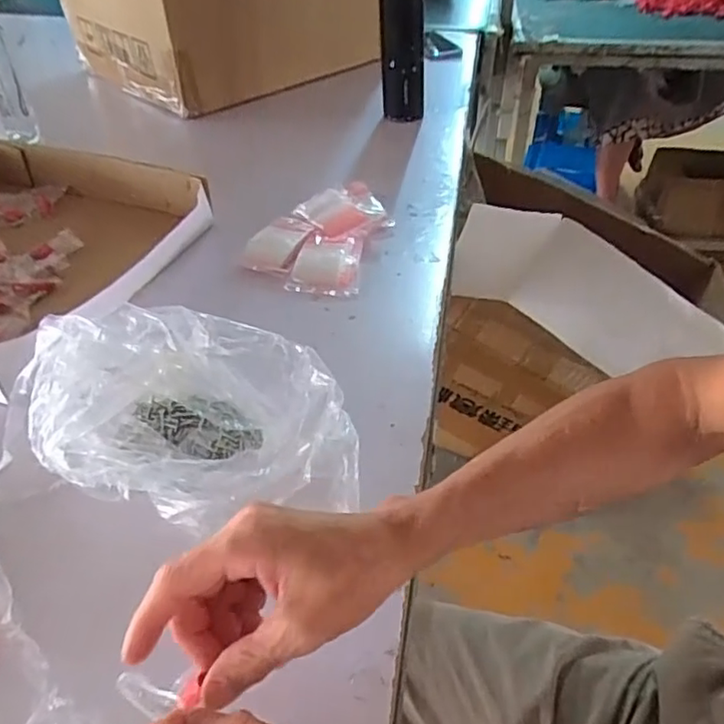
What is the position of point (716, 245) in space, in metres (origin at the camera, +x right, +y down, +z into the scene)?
(1.213, -0.398, 2.060)

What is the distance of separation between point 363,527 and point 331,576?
3.3 centimetres

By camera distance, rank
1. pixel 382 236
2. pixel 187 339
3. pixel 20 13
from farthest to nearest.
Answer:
1. pixel 20 13
2. pixel 382 236
3. pixel 187 339

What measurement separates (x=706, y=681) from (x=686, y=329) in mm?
741

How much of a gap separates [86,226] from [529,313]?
67.1 centimetres

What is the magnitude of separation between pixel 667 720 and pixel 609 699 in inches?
2.92

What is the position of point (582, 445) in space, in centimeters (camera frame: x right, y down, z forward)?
(13.6, 5.2, 36.9)

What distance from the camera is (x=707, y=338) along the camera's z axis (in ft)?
3.303

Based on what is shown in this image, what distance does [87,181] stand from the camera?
79.5 cm

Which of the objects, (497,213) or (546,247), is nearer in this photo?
(497,213)

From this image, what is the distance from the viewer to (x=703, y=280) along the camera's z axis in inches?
48.35

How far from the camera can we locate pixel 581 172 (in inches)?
92.51

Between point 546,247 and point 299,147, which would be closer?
point 546,247

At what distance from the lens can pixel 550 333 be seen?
1028 mm

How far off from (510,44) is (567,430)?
1.448 m

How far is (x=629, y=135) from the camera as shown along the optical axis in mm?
1954

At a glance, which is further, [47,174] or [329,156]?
[329,156]

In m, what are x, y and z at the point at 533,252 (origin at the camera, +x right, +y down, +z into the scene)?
(0.253, -0.161, 0.893)

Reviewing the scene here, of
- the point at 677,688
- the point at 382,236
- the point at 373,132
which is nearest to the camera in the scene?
the point at 677,688

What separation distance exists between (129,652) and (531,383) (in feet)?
3.048

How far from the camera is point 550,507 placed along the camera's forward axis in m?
0.371

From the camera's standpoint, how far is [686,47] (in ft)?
4.811

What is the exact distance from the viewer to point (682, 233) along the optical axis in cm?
205.9
